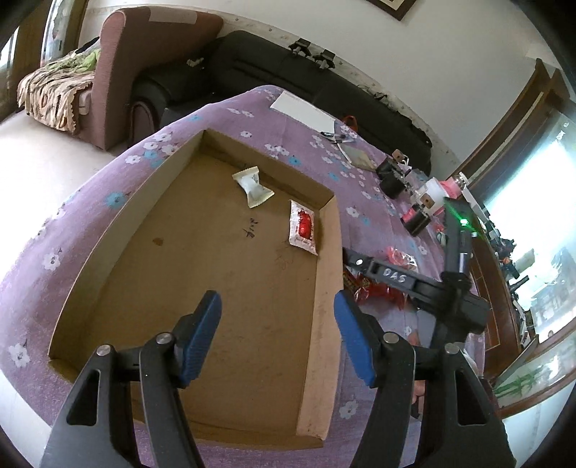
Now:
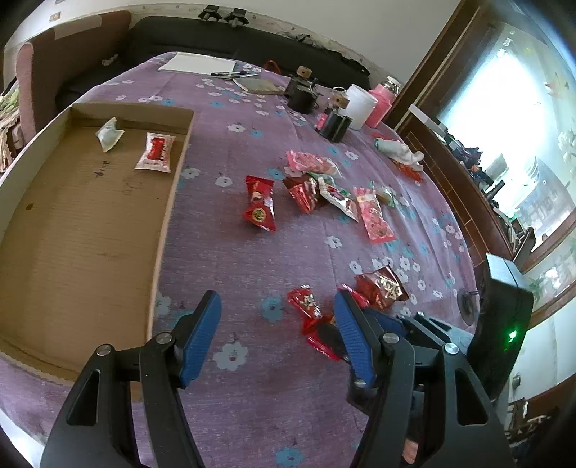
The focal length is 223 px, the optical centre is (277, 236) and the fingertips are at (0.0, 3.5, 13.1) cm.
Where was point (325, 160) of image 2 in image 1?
[410, 259]
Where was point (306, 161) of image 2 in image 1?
[400, 259]
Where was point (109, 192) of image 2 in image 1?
[263, 259]
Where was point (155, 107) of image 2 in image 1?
[297, 172]
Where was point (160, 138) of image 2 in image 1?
[305, 213]
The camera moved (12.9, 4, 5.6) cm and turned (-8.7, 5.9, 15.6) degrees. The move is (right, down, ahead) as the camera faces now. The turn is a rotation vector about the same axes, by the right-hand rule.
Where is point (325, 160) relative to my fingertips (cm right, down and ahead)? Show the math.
Same point in image 1: (410, 259)
Lens distortion: too large to triangulate
Depth by eye ≈ 31.3 cm
Right of the camera ≈ 7.1 cm
Down from the camera ≈ -11.3 cm
Offset = (right, down, depth) − fingertips = (7.1, -11.3, 31.3) − (0.0, 3.5, 13.1) = (7.1, -14.8, 18.2) cm
If I closed now, would that point be between the fingertips? no
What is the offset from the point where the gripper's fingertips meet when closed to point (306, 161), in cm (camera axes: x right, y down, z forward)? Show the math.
Same point in image 1: (400, 259)
Lens distortion: too large to triangulate
Depth by eye ≈ 29.2 cm
Right of the camera ≈ 3.9 cm
Down from the camera ≈ -10.3 cm
Offset = (right, down, depth) − fingertips = (3.9, -10.3, 29.2) − (0.0, 3.5, 13.1) = (3.9, -13.8, 16.1) cm
If I closed now, would that point be between the fingertips? no
